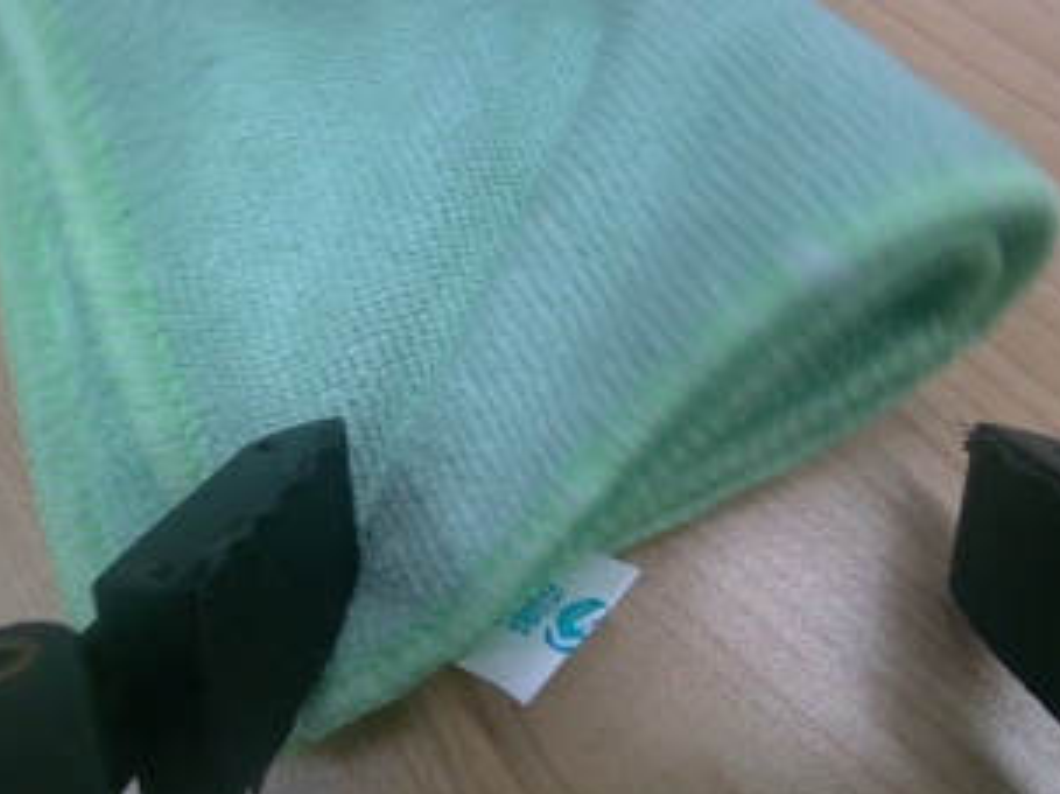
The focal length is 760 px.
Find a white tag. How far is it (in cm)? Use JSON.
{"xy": [536, 638], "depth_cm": 9.3}
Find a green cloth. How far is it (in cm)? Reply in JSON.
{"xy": [592, 236], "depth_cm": 9.4}
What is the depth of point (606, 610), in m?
0.10
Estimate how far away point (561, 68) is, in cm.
11.4
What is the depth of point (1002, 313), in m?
0.12
